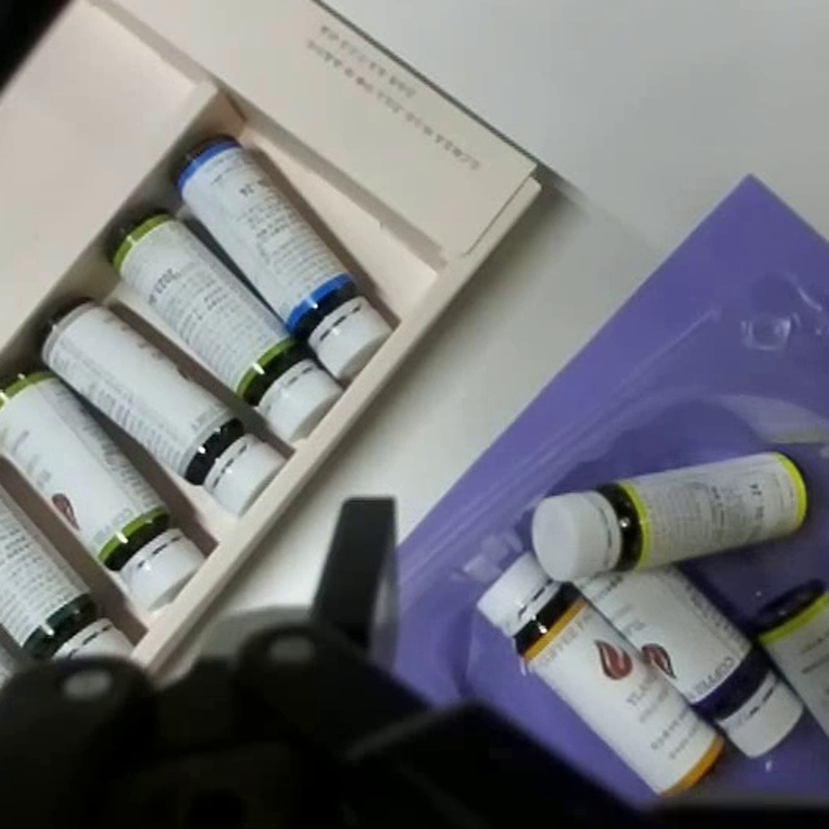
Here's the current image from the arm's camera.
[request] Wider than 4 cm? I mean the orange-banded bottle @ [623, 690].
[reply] no
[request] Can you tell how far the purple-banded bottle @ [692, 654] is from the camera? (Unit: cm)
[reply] about 31 cm
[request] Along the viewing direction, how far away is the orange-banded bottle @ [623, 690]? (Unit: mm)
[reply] about 310 mm
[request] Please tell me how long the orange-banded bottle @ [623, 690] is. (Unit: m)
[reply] about 0.08 m
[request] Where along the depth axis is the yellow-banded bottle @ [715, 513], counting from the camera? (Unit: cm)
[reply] about 30 cm
